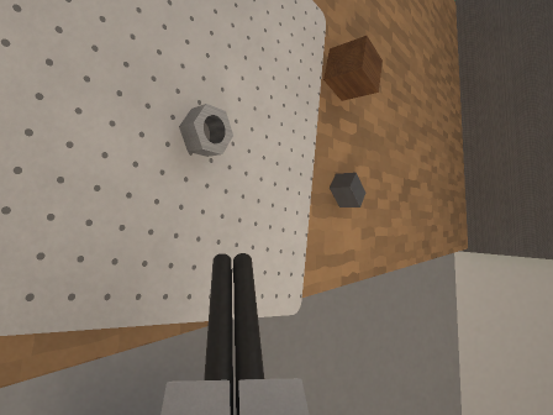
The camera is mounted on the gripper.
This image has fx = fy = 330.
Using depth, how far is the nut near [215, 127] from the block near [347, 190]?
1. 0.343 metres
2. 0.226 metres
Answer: 2
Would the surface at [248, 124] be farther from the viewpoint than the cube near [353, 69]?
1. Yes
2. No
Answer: 2
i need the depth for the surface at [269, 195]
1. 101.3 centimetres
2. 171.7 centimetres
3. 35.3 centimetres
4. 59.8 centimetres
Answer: 3
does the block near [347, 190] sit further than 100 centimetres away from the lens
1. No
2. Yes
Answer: 1
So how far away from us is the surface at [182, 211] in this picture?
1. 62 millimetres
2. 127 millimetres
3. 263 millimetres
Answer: 3
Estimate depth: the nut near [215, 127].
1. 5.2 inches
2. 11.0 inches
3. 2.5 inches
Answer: 2
